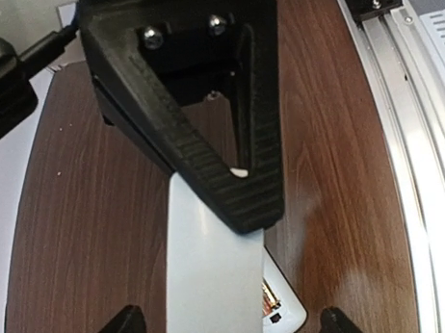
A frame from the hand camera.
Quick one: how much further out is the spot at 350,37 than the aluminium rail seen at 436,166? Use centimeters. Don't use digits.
Ten centimetres.

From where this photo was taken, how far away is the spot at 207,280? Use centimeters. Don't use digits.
Eight centimetres.

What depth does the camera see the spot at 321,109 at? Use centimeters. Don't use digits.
Thirty-four centimetres.

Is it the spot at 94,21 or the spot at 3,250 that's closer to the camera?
The spot at 94,21.

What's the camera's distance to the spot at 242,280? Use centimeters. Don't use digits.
Eight centimetres.

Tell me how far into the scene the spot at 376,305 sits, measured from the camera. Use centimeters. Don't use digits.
Twenty-four centimetres.

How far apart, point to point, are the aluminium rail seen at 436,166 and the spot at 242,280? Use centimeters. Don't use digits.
Twenty-six centimetres.

